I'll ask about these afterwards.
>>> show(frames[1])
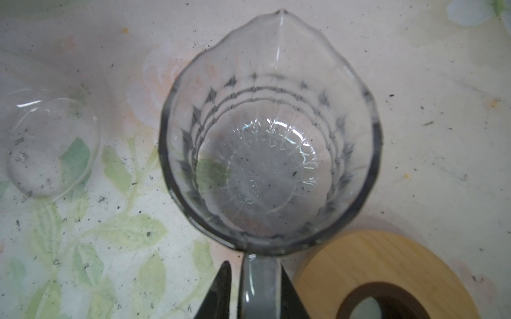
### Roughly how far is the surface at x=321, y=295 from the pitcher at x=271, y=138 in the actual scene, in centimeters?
11.4 cm.

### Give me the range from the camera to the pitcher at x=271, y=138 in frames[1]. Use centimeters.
16.0 cm.

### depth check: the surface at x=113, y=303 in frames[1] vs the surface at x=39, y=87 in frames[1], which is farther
The surface at x=39, y=87 in frames[1].

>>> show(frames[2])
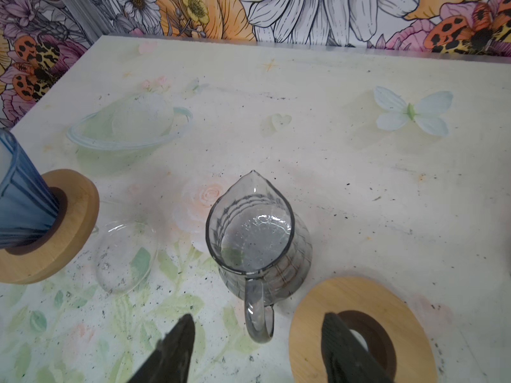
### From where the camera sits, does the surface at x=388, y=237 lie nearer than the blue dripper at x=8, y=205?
No.

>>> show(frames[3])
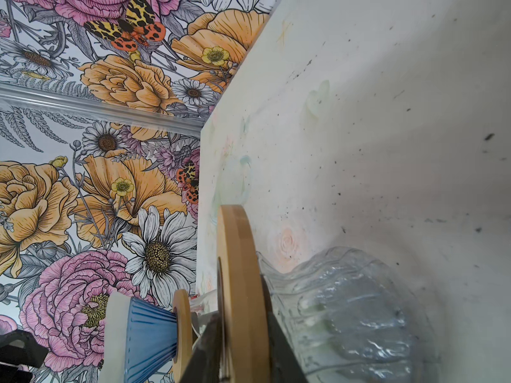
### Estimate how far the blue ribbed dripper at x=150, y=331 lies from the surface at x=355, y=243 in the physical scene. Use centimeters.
22.9 cm.

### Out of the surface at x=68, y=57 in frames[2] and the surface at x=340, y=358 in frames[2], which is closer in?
The surface at x=340, y=358 in frames[2].

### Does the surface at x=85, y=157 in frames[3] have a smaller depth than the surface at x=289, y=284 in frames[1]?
No.

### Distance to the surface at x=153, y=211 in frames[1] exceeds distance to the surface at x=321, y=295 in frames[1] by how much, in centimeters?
4.0 cm.

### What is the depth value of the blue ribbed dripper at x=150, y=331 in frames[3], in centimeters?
22.4 cm.

